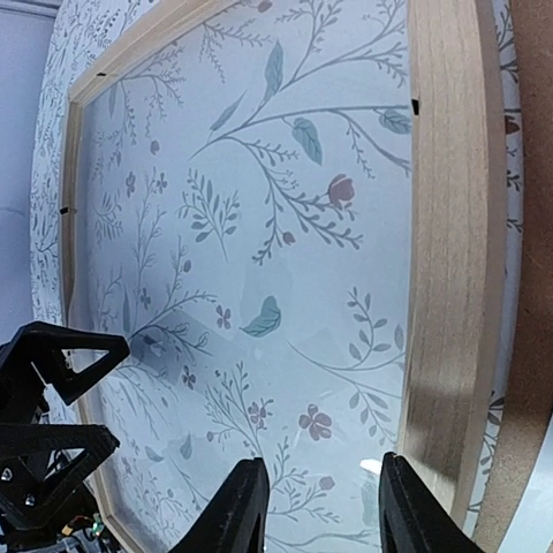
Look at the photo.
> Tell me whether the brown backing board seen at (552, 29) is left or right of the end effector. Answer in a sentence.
The lateral correction needed for the brown backing board seen at (552, 29) is to the right.
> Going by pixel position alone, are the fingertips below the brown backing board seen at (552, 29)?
Yes.
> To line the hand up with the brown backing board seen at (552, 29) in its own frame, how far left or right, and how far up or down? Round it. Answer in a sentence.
The in-plane displacement from the gripper axis to the brown backing board seen at (552, 29) amounts to 7 centimetres to the right and 12 centimetres up.
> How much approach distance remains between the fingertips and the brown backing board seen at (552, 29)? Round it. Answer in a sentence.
Only counting the approach direction, the brown backing board seen at (552, 29) is forward of the fingertip plane by 5 centimetres.
